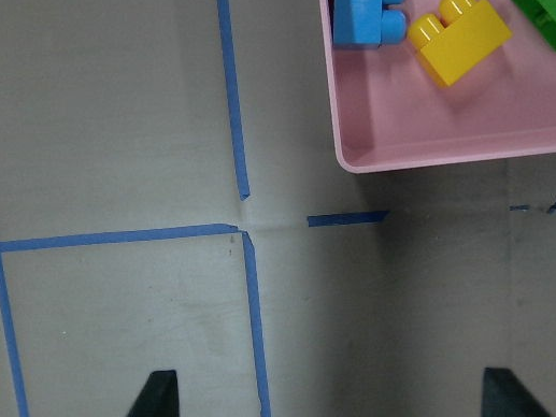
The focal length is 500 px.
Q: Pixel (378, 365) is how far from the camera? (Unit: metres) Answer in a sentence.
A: It's 0.473 metres away.
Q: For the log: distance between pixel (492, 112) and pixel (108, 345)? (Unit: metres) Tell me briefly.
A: Close to 0.414 metres.
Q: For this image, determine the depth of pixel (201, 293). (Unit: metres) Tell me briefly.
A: 0.472 metres or so.
